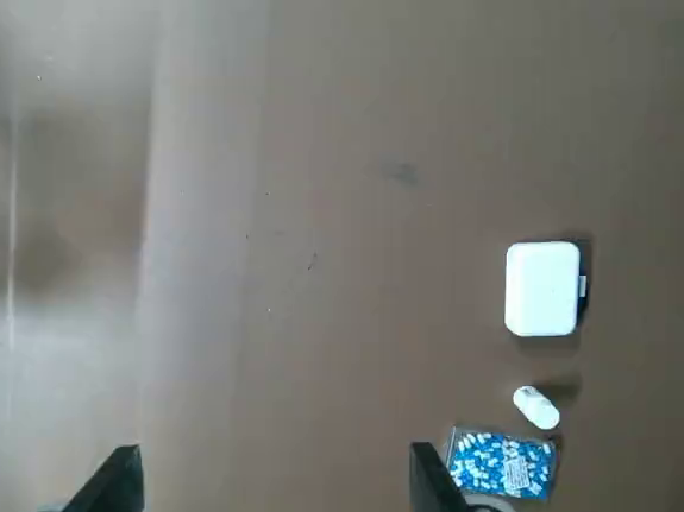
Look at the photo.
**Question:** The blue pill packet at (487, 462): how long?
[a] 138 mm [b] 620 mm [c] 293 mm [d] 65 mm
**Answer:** a

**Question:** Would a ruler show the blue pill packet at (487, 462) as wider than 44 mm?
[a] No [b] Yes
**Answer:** b

